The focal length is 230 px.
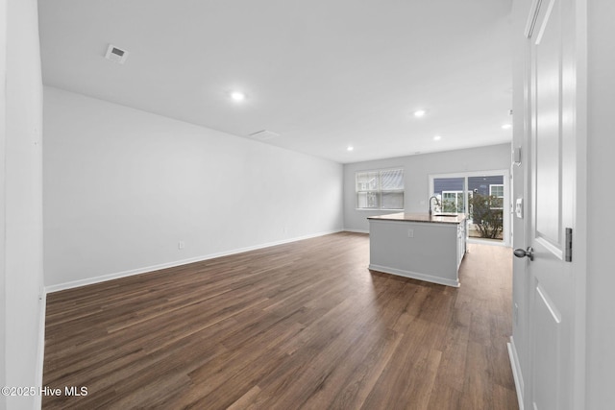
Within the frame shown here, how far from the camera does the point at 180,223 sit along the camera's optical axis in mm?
4074

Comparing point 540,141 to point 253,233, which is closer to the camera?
point 540,141

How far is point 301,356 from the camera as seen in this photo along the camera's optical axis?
5.46 ft

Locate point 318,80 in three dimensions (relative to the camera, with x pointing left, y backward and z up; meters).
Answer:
(-0.13, -2.78, 1.51)

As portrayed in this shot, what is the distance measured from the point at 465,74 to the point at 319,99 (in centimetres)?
178

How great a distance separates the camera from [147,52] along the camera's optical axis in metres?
2.25

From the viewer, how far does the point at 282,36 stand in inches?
80.6

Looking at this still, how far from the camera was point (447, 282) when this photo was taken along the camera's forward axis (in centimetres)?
300

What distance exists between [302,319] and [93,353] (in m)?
1.62

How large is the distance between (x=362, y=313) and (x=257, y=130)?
3848mm

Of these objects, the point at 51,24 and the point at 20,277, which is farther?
the point at 51,24

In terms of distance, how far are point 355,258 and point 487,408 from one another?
3.15 metres

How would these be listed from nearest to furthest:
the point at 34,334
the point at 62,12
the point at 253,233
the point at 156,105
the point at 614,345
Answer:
1. the point at 614,345
2. the point at 34,334
3. the point at 62,12
4. the point at 156,105
5. the point at 253,233

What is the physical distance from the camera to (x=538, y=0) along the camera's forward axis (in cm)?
98

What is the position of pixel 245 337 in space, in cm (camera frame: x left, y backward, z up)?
(51, -190, -110)

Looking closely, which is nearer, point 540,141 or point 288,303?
point 540,141

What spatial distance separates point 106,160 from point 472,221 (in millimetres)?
7980

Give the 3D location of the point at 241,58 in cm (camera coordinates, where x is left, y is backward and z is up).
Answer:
(68, -236, 151)

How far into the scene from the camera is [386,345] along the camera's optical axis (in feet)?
5.83

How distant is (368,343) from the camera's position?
1.80 meters

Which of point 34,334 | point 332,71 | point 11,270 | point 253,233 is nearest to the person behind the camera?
point 11,270

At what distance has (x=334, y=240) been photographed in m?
6.45

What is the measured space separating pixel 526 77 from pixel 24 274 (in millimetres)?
2611
